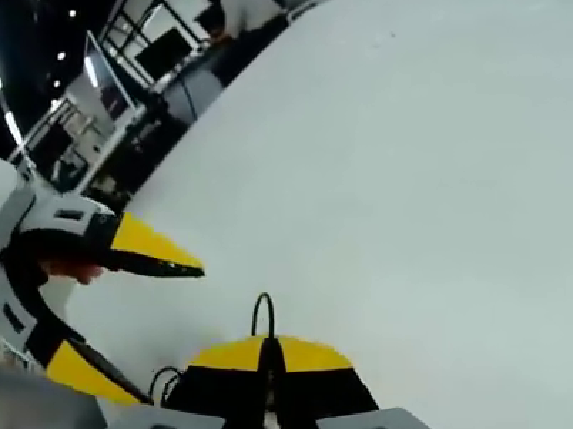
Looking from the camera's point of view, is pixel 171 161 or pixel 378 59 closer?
pixel 378 59

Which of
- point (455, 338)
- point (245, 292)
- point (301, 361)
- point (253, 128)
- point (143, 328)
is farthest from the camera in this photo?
point (253, 128)

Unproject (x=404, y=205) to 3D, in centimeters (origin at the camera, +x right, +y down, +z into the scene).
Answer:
(7.8, -0.5, 19.0)

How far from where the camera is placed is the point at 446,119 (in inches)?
8.33

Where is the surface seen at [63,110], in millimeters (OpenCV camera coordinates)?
(-3842, -1714, 3927)

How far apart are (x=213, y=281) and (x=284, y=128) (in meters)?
0.210

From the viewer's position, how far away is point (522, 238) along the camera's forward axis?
0.125 metres

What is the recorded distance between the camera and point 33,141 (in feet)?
12.163

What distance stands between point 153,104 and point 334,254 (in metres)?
0.635

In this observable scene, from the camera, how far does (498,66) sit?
8.17 inches

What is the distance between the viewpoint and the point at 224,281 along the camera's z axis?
9.66 inches

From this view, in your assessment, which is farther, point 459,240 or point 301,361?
point 459,240

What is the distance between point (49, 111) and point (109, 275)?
541.3 cm

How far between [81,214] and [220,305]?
129mm

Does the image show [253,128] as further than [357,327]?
Yes

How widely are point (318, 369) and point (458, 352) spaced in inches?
3.25

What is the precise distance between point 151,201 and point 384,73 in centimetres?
41.9

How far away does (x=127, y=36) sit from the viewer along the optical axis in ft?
11.634

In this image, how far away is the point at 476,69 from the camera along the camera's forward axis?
0.224m

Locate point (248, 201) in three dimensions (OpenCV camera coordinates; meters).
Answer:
(-0.038, -0.013, 0.302)

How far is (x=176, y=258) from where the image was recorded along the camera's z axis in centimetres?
12.8

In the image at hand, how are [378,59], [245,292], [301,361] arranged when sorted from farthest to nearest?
[378,59], [245,292], [301,361]

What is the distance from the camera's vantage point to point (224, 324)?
0.213 meters
